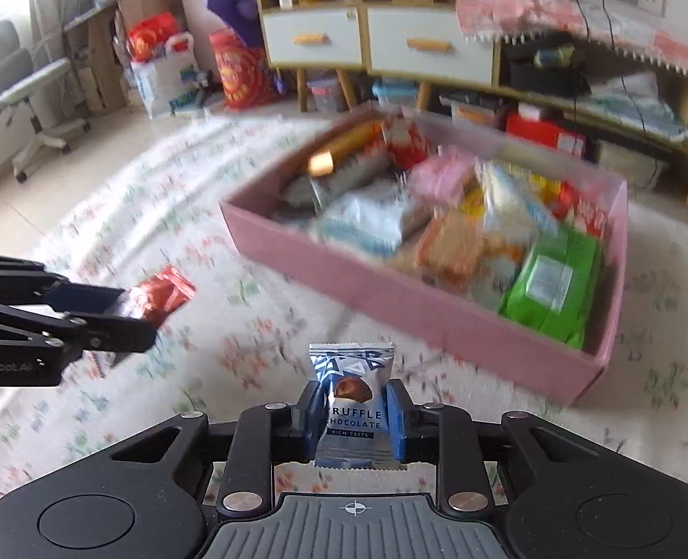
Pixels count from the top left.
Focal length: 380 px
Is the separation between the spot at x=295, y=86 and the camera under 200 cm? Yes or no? Yes
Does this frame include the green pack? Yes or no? Yes
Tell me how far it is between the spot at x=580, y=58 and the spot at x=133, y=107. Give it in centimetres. ~217.3 cm
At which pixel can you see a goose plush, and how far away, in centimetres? Not in the image
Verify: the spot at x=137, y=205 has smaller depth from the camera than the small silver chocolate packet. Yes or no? No
